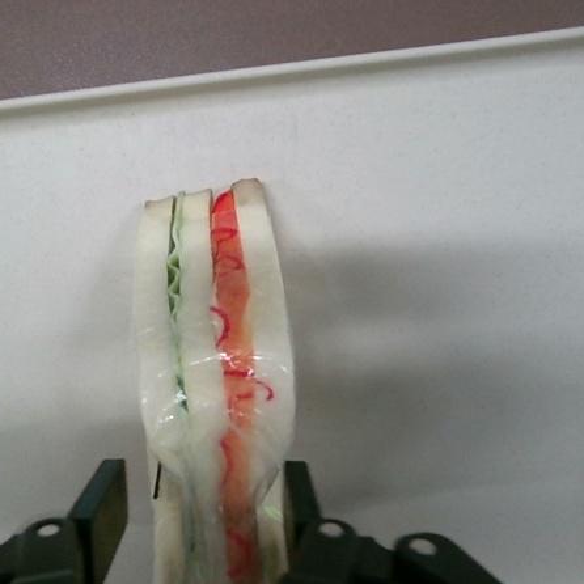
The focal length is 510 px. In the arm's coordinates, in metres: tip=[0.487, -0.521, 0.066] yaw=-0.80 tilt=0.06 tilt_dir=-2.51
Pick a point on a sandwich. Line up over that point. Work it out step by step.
Sandwich: at (215, 392)
Going straight down, the gripper lands at: (206, 483)
Gap right in the image ≈ 0.005 m
Gap up in the image ≈ 0.038 m
Image right, in the arm's axes = (cos(yaw), sin(yaw)) = (cos(-0.80), sin(-0.80)) = (0.697, -0.717)
Image up, in the arm's axes = (-sin(yaw), cos(yaw)) = (0.717, 0.697)
Move = gap right × image right + gap up × image up = 0.005 × (0.697, -0.717) + 0.038 × (0.717, 0.697) = (0.031, 0.023) m
Target = tip + move = (0.487, -0.521) + (0.031, 0.023) = (0.518, -0.498) m
Length of the move = √(0.031² + 0.023²) = 0.039 m
Lined up before moving (within 0.02 m)? 0.039 ≥ 0.02, so no
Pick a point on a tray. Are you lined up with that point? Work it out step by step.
Tray: at (477, 263)
Going straight down, the gripper lands at: (206, 483)
Gap right in the image ≈ 0.107 m
Gap up in the image ≈ 0.063 m
Image right, in the arm's axes = (cos(yaw), sin(yaw)) = (cos(-0.80), sin(-0.80)) = (0.697, -0.717)
Image up, in the arm's axes = (-sin(yaw), cos(yaw)) = (0.717, 0.697)
Move = gap right × image right + gap up × image up = 0.107 × (0.697, -0.717) + 0.063 × (0.717, 0.697) = (0.120, -0.033) m
Target = tip + move = (0.487, -0.521) + (0.120, -0.033) = (0.607, -0.554) m
Length of the move = √(0.120² + (-0.033)²) = 0.124 m
Lined up (within 0.02 m)? 0.124 ≥ 0.02, so no
